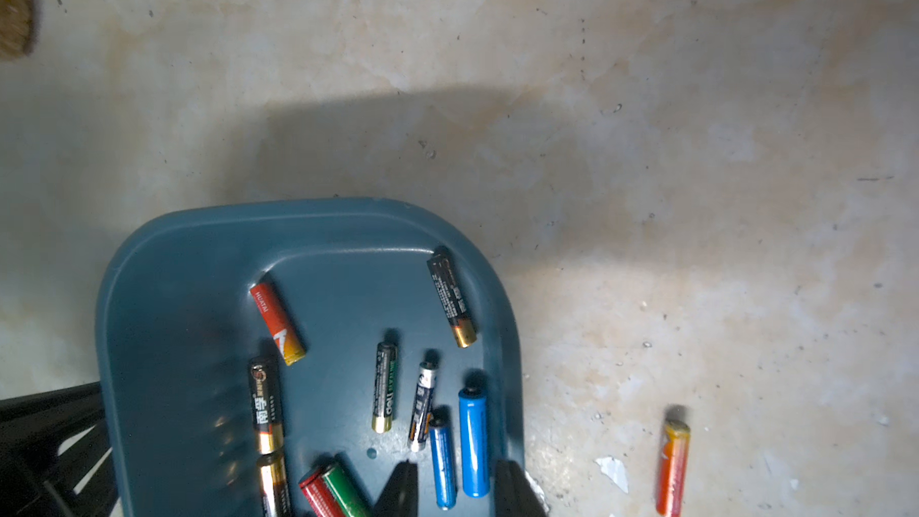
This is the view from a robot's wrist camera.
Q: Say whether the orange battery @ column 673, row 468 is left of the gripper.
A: No
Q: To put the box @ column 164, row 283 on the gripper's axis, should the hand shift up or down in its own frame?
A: It's up in the gripper's frame.
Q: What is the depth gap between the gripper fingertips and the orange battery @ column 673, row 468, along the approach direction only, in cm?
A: About 4.5cm along the axis.
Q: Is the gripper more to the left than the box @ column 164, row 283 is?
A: No
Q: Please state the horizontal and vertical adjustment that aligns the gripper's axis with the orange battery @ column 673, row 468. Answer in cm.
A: It's 10.6cm to the right and 5.2cm down.
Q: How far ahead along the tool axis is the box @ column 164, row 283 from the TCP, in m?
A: Around 0.063m to go.
